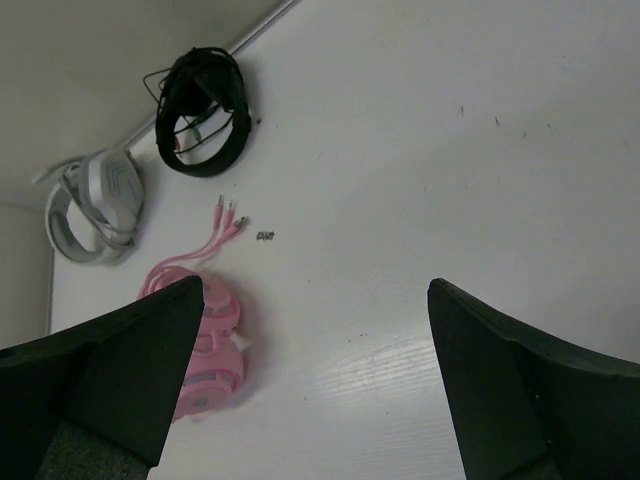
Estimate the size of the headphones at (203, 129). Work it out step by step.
Real size ≈ 17.2 cm
Endpoints: (203, 48), (203, 176)
Apparent size = 176 - 48 = 128 px
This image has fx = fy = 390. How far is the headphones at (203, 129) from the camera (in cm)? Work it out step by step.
Distance = focal length · real size / apparent size = 390 · 17.2 / 128 = 52.4 cm
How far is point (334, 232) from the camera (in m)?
0.426
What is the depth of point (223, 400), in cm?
41.7
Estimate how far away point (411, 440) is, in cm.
33.3
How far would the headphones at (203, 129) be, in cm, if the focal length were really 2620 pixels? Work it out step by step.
Distance = focal length · real size / apparent size = 2620 · 17.2 / 128 = 352.1 cm
